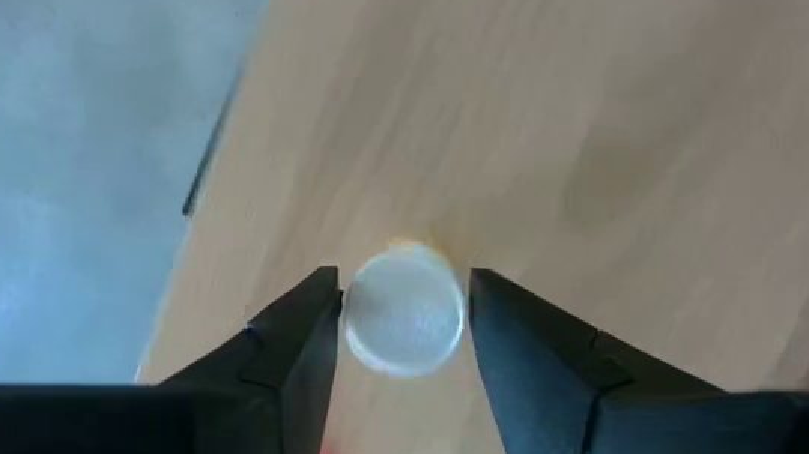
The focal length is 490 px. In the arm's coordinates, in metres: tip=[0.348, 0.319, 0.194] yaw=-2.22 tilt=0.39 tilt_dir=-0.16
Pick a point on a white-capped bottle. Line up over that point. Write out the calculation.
White-capped bottle: pixel (402, 314)
Going straight down, the gripper lands at: (413, 292)
Gap right in the picture ~ -0.001 m
Gap up in the picture ~ -0.002 m
Picture right, in the arm's axes = (cos(yaw), sin(yaw)) = (cos(-2.22), sin(-2.22)) = (-0.605, -0.797)
Picture up, in the arm's axes = (-sin(yaw), cos(yaw)) = (0.797, -0.605)
Move = gap right * picture right + gap up * picture up = -0.001 * (-0.605, -0.797) + (-0.002) * (0.797, -0.605) = (-0.001, 0.002) m
Target = tip + move = (0.348, 0.319) + (-0.001, 0.002) = (0.347, 0.321) m
Distance to move = sqrt((-0.001)**2 + 0.002**2) = 0.002 m
Lined up already (within 0.02 m)? 0.002 < 0.02, so yes
